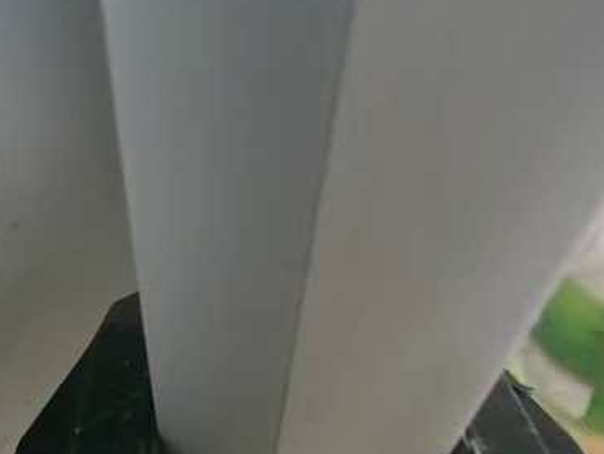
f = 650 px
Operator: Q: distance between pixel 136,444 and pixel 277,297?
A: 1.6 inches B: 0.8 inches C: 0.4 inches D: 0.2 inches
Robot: B
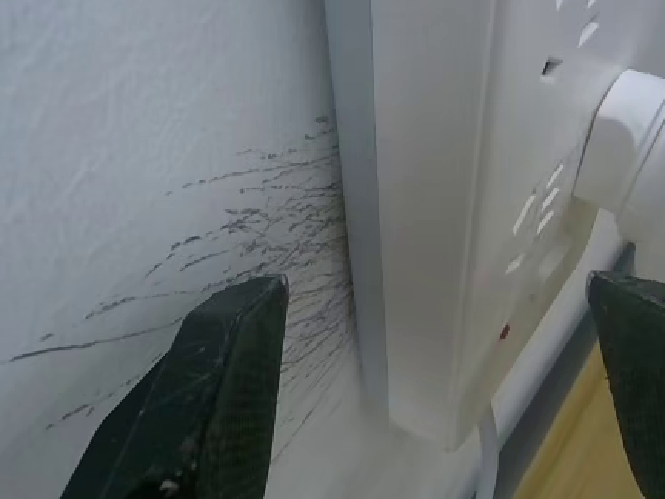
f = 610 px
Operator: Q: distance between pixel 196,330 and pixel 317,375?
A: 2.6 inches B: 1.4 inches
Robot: A
